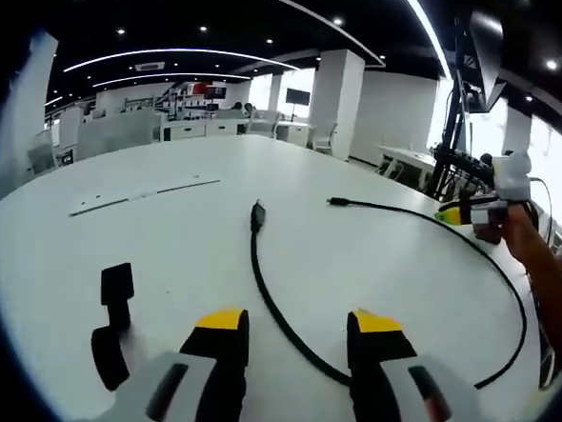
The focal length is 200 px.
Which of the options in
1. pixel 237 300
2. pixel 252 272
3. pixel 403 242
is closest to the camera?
pixel 237 300

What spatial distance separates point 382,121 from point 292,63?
3.427m

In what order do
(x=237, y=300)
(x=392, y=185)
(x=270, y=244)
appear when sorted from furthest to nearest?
(x=392, y=185), (x=270, y=244), (x=237, y=300)

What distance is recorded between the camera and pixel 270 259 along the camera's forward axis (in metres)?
0.184

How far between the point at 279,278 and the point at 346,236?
107mm

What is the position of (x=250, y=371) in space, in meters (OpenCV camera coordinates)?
(-0.019, 0.093, 0.090)

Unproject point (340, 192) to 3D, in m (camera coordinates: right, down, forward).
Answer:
(0.111, -0.034, 0.363)

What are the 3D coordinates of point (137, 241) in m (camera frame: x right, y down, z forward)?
(-0.159, 0.032, 0.178)

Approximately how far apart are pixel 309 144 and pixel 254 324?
3.351 metres

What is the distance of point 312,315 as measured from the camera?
13.1cm

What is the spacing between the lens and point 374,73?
393.4 cm

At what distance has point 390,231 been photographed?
25.1cm

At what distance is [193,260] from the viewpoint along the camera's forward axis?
0.169 m

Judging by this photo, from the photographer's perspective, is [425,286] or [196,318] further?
[425,286]

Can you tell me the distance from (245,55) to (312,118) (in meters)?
2.856

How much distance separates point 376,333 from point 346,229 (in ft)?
0.591

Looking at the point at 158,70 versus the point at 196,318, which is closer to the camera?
the point at 196,318

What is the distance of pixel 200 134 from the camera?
2024 millimetres

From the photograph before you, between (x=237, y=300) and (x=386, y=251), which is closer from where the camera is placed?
(x=237, y=300)

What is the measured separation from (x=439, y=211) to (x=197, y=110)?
6.577 m

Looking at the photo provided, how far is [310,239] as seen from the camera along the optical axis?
0.219m

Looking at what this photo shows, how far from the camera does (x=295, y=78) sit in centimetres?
569.7

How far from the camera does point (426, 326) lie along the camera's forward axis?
0.114 meters
